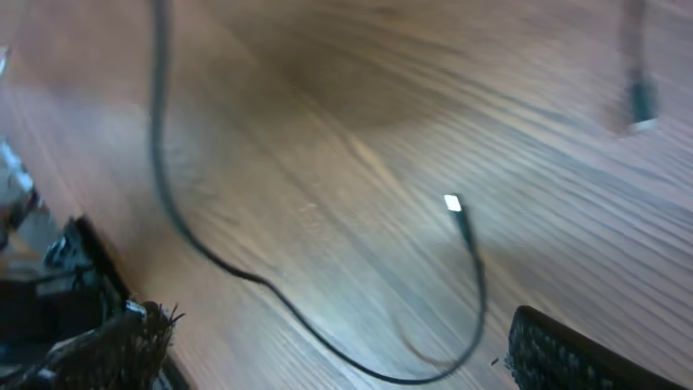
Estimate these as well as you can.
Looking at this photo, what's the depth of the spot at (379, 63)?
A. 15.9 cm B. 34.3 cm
B. 34.3 cm

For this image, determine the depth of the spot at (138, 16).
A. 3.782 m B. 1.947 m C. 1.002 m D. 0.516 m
D. 0.516 m

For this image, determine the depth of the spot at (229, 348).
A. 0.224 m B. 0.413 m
B. 0.413 m

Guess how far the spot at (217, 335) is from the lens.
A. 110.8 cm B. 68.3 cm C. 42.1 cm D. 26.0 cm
C. 42.1 cm

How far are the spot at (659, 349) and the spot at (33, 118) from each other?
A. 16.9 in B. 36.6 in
B. 36.6 in

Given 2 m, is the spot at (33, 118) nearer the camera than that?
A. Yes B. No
A. Yes

